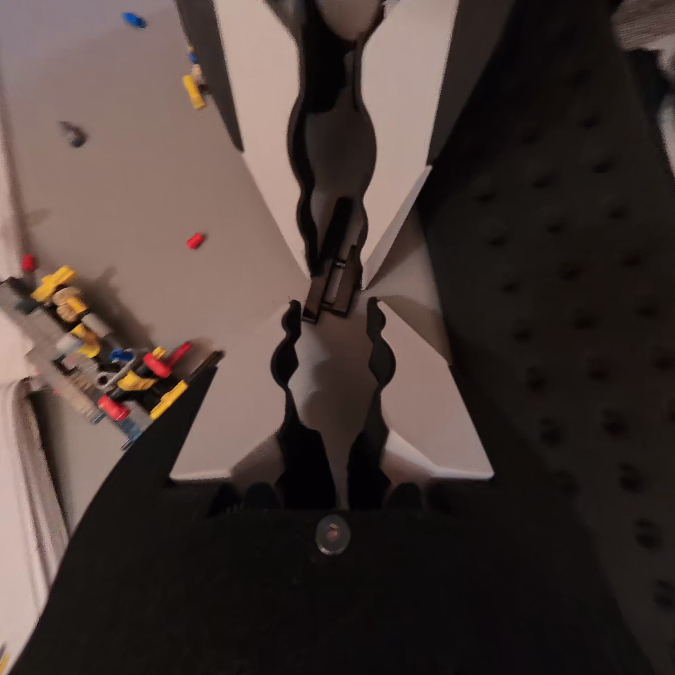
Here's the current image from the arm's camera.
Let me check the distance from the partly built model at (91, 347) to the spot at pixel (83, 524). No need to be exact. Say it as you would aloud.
One hundred thirty-one millimetres.
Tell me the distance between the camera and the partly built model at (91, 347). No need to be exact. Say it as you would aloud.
One hundred fifty-one millimetres.
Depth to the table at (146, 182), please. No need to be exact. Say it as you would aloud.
One hundred eighty-two millimetres.
